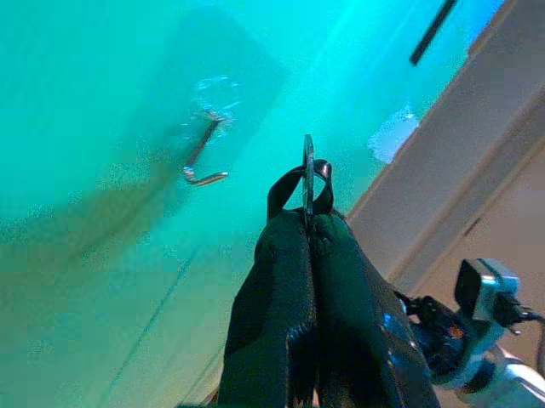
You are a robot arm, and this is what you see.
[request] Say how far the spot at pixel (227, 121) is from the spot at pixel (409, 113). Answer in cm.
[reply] about 21.0 cm
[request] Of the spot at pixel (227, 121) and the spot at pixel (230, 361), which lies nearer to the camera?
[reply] the spot at pixel (230, 361)
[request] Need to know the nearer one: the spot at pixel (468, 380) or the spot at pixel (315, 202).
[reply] the spot at pixel (315, 202)
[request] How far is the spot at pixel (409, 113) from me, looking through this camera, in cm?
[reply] about 28.7 cm
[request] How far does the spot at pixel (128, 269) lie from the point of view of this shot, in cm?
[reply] about 14.2 cm
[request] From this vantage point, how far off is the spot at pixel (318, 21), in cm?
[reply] about 13.2 cm
